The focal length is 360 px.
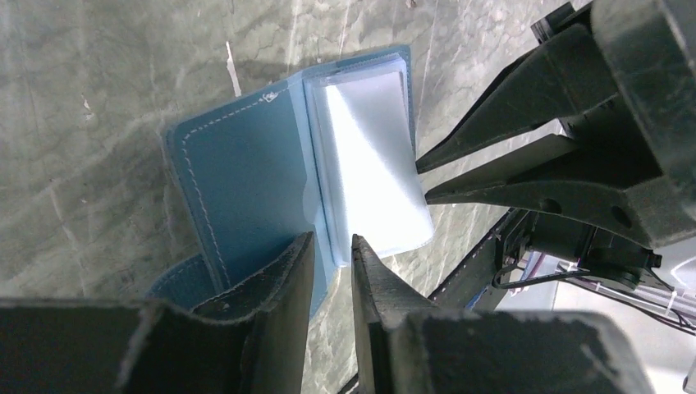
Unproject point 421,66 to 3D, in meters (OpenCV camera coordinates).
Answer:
(0.046, -0.082, 0.217)

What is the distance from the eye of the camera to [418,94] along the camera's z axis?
8.71 inches

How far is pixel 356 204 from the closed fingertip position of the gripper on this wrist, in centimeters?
3.5

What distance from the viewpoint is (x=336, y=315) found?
214 mm

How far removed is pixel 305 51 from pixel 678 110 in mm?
126

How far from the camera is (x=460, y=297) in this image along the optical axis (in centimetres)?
35.8

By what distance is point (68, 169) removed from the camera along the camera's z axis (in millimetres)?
102

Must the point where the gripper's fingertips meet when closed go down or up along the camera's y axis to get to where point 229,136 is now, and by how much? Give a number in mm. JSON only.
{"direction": "up", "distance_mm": 41}

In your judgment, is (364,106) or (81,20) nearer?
(81,20)

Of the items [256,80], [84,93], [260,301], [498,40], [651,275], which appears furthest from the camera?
[651,275]

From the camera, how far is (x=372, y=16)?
6.95 inches

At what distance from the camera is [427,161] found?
184 mm

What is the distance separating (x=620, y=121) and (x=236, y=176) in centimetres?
13.1

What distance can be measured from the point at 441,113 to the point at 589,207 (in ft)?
0.47

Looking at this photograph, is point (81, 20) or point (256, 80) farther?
point (256, 80)

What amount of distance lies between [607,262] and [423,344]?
1.462 feet

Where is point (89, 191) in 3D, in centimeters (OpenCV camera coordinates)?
(-7.8, -0.2, 10.6)

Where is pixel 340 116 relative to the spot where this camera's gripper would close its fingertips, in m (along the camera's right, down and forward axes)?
(0.003, -0.055, 0.013)

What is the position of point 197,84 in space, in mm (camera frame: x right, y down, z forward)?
(-52, -40, 122)

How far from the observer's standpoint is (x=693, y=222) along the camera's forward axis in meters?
0.09

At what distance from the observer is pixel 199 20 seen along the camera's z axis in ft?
0.39

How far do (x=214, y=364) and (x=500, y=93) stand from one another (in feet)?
0.41

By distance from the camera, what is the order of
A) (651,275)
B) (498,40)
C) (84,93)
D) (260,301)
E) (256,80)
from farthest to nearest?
(651,275) → (498,40) → (256,80) → (84,93) → (260,301)

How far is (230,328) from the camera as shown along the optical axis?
46 mm

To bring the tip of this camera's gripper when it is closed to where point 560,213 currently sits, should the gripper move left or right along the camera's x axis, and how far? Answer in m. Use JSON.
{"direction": "right", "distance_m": 0.088}

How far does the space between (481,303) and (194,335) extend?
414mm

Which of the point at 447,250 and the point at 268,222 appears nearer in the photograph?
the point at 268,222
